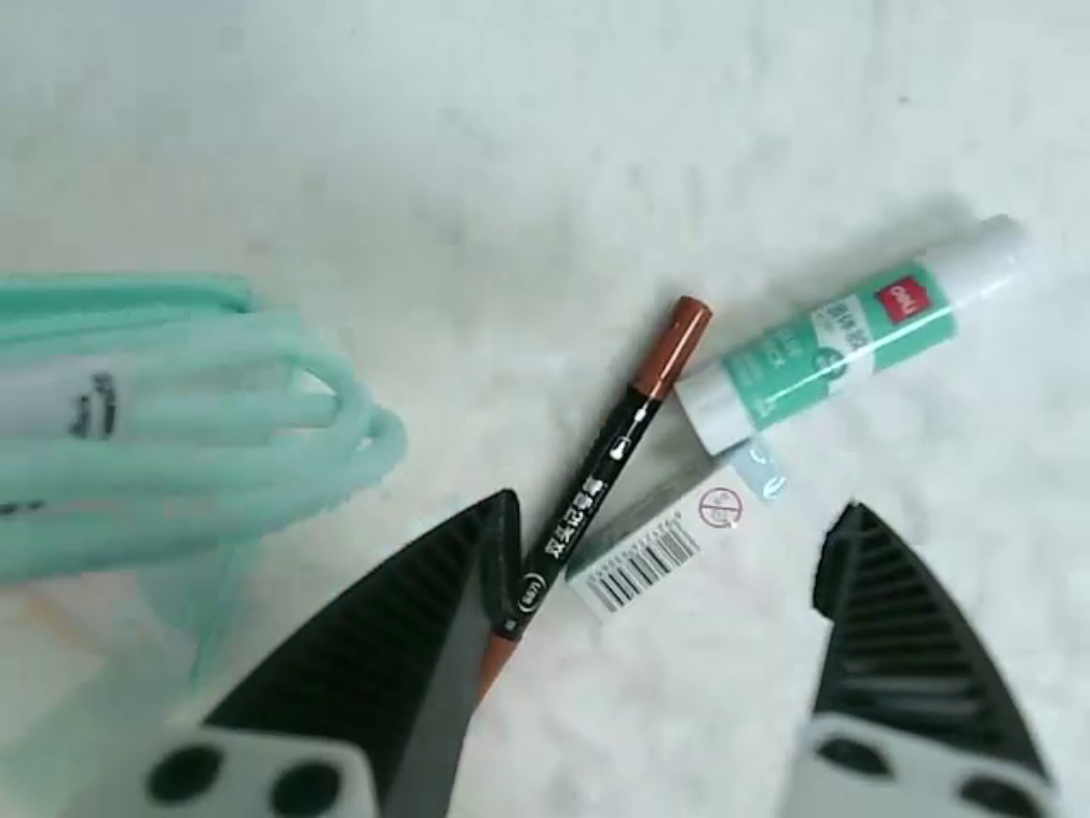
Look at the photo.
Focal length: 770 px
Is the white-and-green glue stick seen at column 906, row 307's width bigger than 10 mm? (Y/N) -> Y
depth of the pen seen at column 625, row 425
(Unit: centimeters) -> Depth: 20.7 cm.
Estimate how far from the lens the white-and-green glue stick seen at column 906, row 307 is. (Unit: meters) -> 0.191 m.
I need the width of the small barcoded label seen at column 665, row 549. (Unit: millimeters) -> Close to 13 mm.
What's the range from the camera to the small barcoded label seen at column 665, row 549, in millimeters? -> The camera is 215 mm from the small barcoded label seen at column 665, row 549.
